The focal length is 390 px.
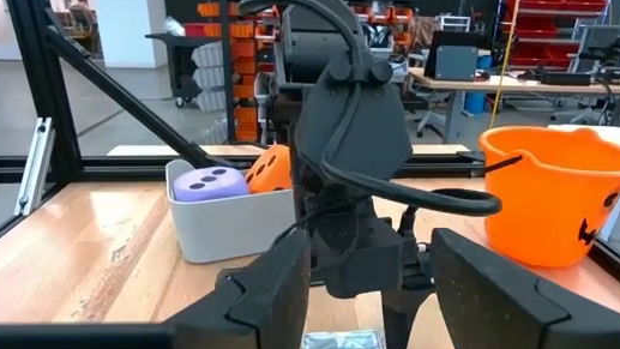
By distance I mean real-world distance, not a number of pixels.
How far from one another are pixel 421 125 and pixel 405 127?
358.2 centimetres

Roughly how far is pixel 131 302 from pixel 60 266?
116 millimetres

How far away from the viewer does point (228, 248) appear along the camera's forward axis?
1.456ft

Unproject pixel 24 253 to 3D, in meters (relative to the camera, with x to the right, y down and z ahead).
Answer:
(-0.330, 0.092, 0.463)

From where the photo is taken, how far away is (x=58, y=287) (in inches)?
16.02

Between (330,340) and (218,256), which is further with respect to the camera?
(218,256)

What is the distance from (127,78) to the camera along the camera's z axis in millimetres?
4805

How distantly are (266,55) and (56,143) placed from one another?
6.835 ft

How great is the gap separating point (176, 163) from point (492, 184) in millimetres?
390

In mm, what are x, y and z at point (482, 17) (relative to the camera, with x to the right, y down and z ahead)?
(2070, -1882, 4527)

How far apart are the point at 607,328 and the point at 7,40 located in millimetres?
6316

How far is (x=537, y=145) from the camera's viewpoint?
0.482 m

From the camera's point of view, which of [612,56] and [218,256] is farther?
[612,56]

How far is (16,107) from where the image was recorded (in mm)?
3651

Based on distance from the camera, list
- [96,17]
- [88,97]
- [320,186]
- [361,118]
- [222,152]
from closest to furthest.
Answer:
[361,118], [320,186], [222,152], [88,97], [96,17]

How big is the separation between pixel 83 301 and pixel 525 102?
505.7 centimetres

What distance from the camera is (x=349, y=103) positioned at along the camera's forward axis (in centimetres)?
21.3

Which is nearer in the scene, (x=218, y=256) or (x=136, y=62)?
(x=218, y=256)

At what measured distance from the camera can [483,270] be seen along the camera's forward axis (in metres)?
0.075

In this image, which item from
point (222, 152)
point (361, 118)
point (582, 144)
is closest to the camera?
point (361, 118)

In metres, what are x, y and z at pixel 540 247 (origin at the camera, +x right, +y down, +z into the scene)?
(0.256, 0.081, 0.415)

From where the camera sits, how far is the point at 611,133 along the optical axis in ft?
5.858

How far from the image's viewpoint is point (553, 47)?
3.481 m
